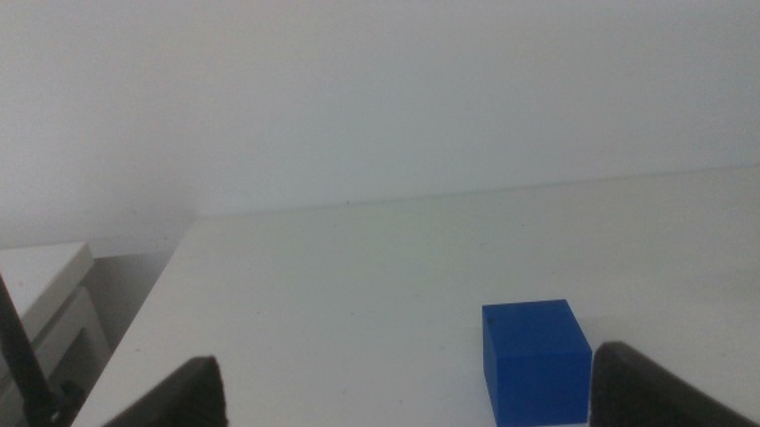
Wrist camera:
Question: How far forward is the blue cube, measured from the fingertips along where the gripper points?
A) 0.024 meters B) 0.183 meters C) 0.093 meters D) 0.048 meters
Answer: B) 0.183 meters

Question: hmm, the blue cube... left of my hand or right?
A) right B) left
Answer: A) right

